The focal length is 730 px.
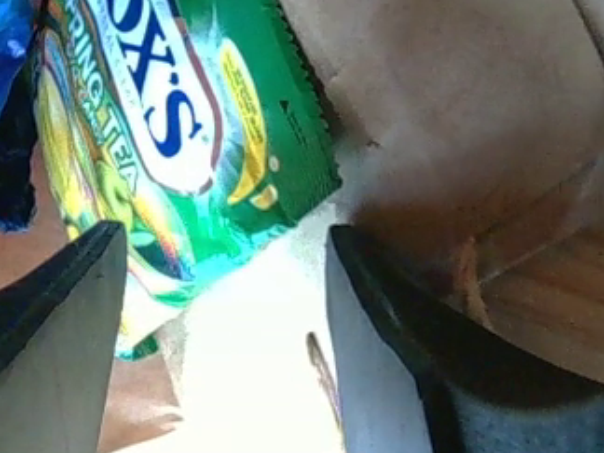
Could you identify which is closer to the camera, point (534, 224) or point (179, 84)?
point (534, 224)

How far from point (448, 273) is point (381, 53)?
0.122 ft

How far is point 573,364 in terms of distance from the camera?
10.5 centimetres

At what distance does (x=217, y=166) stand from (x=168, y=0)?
41 millimetres

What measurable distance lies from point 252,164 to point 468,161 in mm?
56

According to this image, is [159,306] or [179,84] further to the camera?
[159,306]

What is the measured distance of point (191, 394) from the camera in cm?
28.3

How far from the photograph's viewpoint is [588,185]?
9.1 centimetres

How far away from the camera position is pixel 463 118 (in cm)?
10.3

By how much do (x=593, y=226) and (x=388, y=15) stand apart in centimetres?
4.4

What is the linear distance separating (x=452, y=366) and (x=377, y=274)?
0.035m

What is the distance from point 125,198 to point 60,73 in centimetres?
5.3

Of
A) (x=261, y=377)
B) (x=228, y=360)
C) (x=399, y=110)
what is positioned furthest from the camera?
(x=228, y=360)

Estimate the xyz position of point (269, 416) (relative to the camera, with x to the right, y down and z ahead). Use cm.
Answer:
(-1.0, 5.4, 21.5)

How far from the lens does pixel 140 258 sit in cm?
19.9

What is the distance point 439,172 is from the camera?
113 mm

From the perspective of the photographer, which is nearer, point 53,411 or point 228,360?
point 53,411

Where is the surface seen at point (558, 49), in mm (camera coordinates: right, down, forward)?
(30, -21, 85)

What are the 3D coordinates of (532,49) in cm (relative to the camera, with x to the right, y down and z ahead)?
(2.8, -2.2, 8.8)

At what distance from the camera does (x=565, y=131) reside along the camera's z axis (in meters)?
0.089

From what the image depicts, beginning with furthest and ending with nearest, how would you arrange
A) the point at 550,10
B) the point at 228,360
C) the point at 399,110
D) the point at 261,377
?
the point at 228,360 → the point at 261,377 → the point at 399,110 → the point at 550,10

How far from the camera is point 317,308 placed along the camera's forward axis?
0.169 meters

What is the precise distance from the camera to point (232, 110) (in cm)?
15.2
